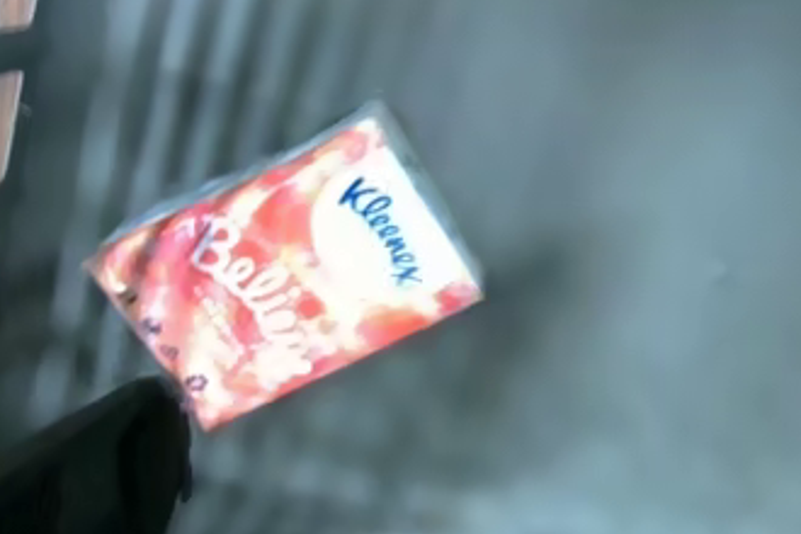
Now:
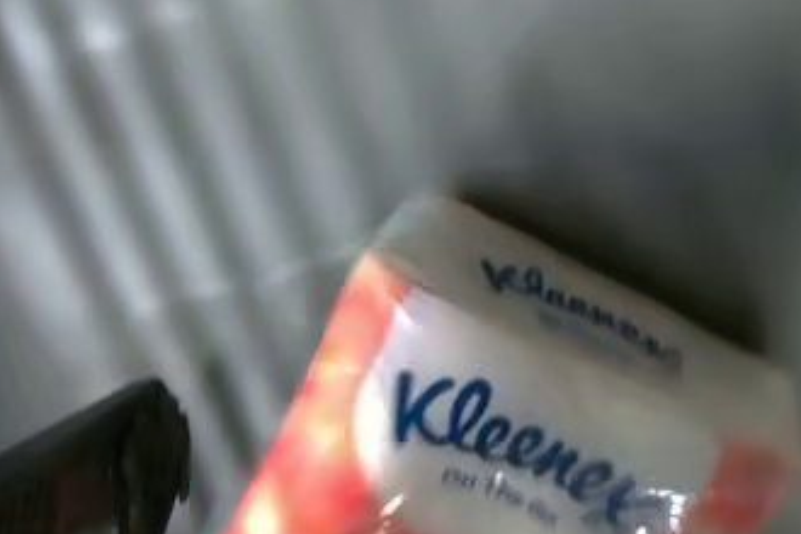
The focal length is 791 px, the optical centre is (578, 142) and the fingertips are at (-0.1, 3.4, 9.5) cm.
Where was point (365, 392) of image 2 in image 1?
[338, 176]
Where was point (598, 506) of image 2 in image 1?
[399, 271]
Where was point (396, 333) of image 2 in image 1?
[367, 159]
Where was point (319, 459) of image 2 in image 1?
[296, 192]
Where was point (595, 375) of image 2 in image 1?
[431, 221]
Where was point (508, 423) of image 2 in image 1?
[388, 219]
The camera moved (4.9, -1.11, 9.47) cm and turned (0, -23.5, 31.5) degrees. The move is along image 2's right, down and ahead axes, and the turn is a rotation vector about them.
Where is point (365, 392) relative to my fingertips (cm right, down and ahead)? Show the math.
In image 1: (338, 176)
Lens distortion: small
With the camera's turn undone = (338, 176) rotated by (0, 23.5, -31.5) degrees = (705, 205)
Disparity in x = 705 − 365 = 340 px
Pixels from centre = 705 − 578 = 127 px
Depth = (focal length × move right − pixels from centre × move ahead) ÷ disparity = (791 × 4.9 − 127 × 9.47) ÷ 340 = (3875.9 − 1202.69) ÷ 340 = 2673.21 ÷ 340 = 7.9 cm
Right of the camera = (x − centre x) × depth ÷ focal length = (365 − 578) × 7.9 ÷ 791 = -2.1 cm
Down from the camera = (y − centre y) × depth ÷ focal length = (392 − 142) × 7.9 ÷ 791 = 2.5 cm
From the fingertips = (right, down, depth) − fingertips = (-2.1, 2.5, 7.9) − (-0.1, 3.4, 9.5) = (-2.0, -0.9, -1.6) cm
Between the fingers? maybe
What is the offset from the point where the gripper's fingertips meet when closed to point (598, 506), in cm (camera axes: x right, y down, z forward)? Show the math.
In image 1: (399, 271)
Lens distortion: small
With the camera's turn undone = (399, 271) rotated by (0, 23.5, -31.5) degrees = (808, 259)
Disparity in y = 259 − 506 = -247 px
Pixels from centre = 259 − 142 = 117 px
Depth = (focal length × move down − pixels from centre × move ahead) ÷ disparity = (791 × (-1.11) − 117 × 9.47) ÷ (-247) = (-878.01 − 1107.99) ÷ (-247) = -1986 ÷ (-247) = 8.0 cm
Right of the camera = (x − centre x) × depth ÷ focal length = (598 − 578) × 8.0 ÷ 791 = 0.2 cm
Down from the camera = (y − centre y) × depth ÷ focal length = (506 − 142) × 8.0 ÷ 791 = 3.7 cm
From the fingertips = (right, down, depth) − fingertips = (0.2, 3.7, 8.0) − (-0.1, 3.4, 9.5) = (0.3, 0.3, -1.5) cm
Between the fingers? yes
